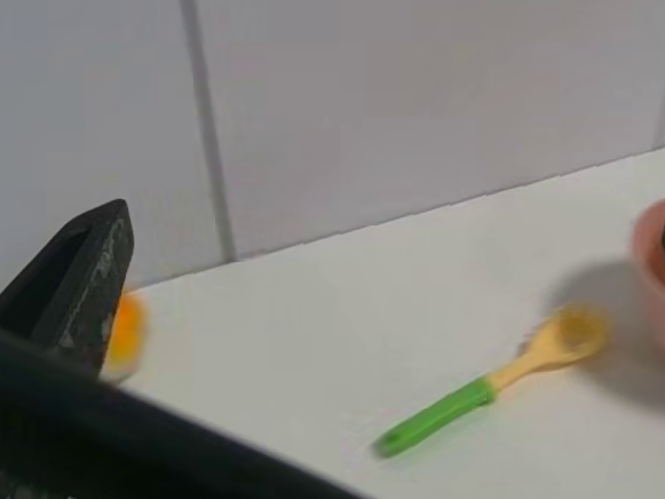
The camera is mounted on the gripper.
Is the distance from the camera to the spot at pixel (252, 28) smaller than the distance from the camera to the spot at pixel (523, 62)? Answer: Yes
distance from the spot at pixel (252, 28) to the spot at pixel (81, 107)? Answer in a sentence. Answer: I'd say 12.1 cm.
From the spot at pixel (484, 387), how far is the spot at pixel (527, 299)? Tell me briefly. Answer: Estimated: 10.4 cm.
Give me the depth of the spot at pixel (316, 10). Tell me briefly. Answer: 48.9 cm or so.
